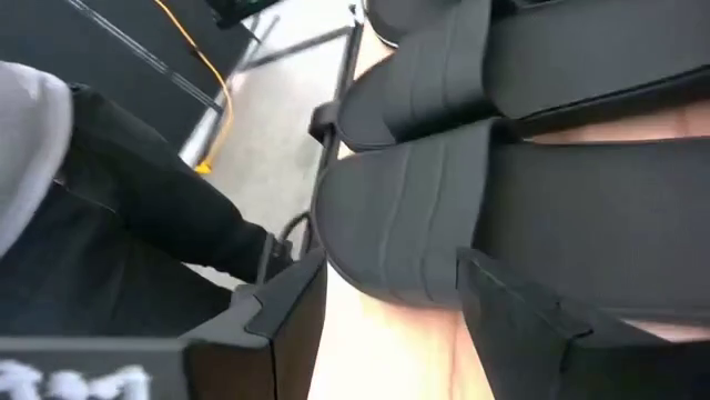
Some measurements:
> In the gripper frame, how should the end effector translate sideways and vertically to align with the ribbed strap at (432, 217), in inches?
right by 1.3 inches and down by 0.9 inches
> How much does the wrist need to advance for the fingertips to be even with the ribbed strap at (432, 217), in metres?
around 0.092 metres
